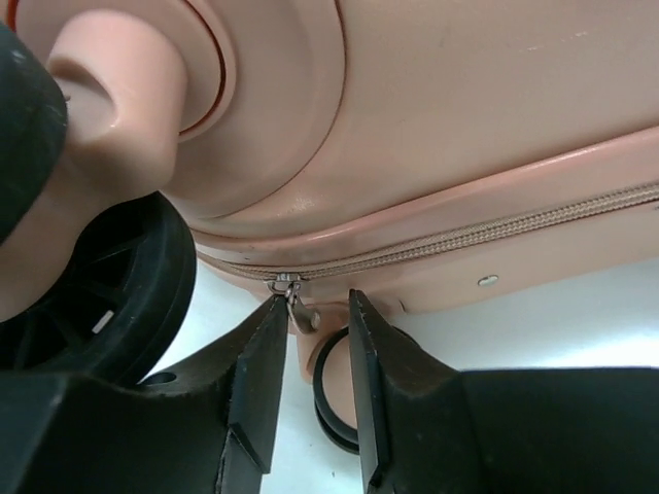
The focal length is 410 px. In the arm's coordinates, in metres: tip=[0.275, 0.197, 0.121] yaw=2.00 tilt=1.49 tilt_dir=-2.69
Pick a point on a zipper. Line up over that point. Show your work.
Zipper: at (486, 232)
Spot straight below the gripper: (309, 300)
Offset right in the image ≈ 0.062 m
Offset up in the image ≈ 0.006 m
Image right, in the arm's axes = (cos(yaw), sin(yaw)) = (cos(2.00), sin(2.00)) = (-0.416, 0.909)
Image up, in the arm's axes = (-sin(yaw), cos(yaw)) = (-0.909, -0.416)
Move = offset right × image right + offset up × image up = 0.062 × (-0.416, 0.909) + 0.006 × (-0.909, -0.416) = (-0.031, 0.054) m
Goal = tip + move = (0.275, 0.197) + (-0.031, 0.054) = (0.244, 0.251) m
Length of the move = √((-0.031)² + 0.054²) = 0.062 m
Lined up before moving (within 0.02 m)? 0.062 ≥ 0.02, so no
